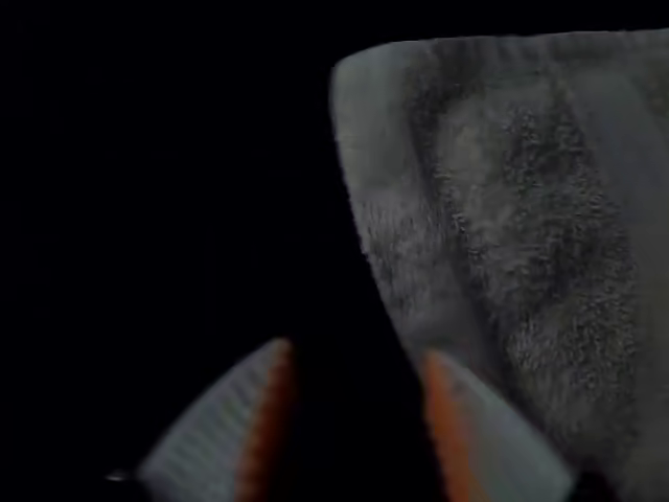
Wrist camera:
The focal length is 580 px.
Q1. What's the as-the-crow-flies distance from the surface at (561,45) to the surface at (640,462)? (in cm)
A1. It comes to 11.2 centimeters.

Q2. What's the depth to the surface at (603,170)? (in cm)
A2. Close to 13.1 centimeters.

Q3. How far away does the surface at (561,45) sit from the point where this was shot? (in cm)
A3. Looks like 14.2 centimeters.

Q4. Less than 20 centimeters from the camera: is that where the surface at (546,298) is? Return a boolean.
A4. true

